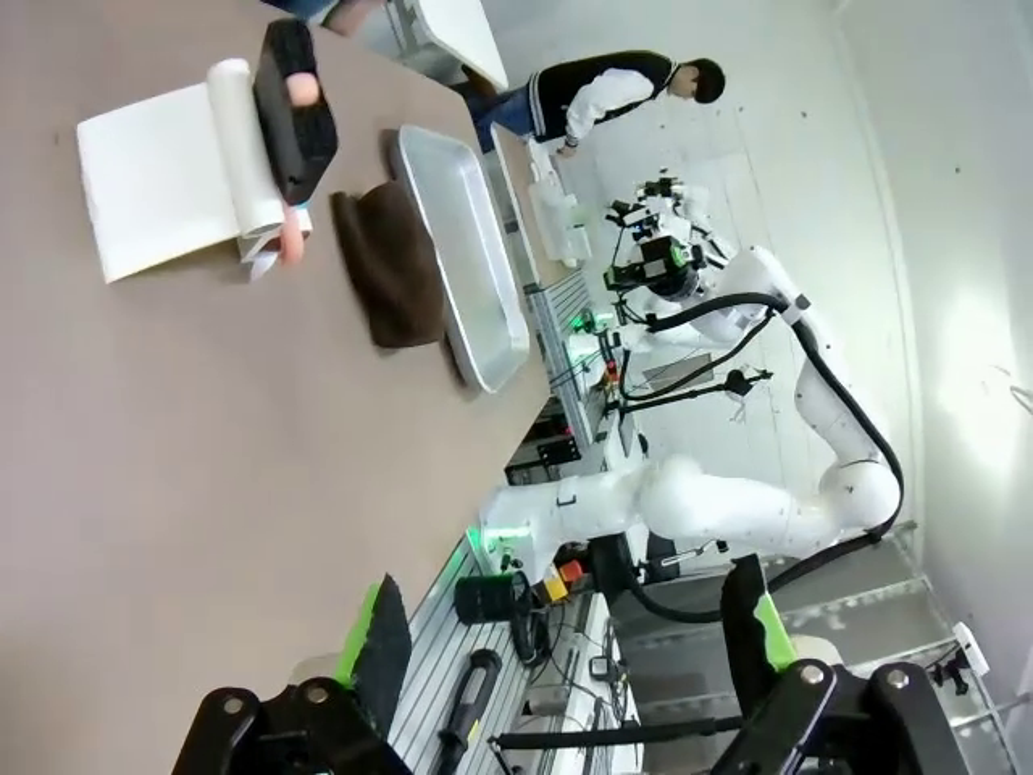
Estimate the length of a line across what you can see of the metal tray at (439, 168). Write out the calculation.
Real size ≈ 36.3 cm
Edges: (426, 129), (506, 379)
Apparent size = √((506 − 426)² + (379 − 129)²) = 262 px
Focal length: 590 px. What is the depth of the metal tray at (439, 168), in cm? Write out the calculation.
Depth = focal length × real size / apparent size = 590 × 36.3 / 262 = 81.7 cm
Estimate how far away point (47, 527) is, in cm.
20.7
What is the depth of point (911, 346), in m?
3.133
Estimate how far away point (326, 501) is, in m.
0.425
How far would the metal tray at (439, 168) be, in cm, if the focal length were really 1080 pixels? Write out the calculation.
Depth = focal length × real size / apparent size = 1080 × 36.3 / 262 = 149.6 cm
